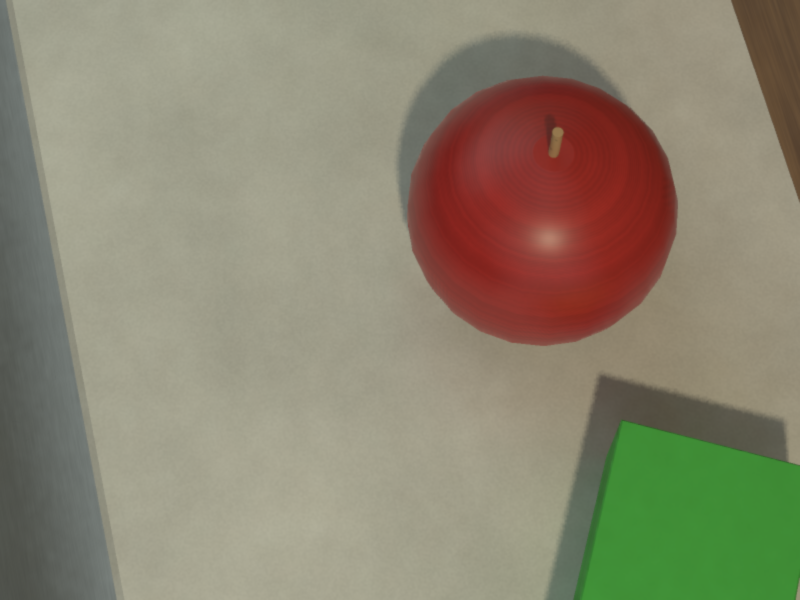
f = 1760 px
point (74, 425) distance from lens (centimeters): 141.0
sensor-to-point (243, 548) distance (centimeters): 43.8
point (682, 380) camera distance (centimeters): 45.7
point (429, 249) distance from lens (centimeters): 42.6
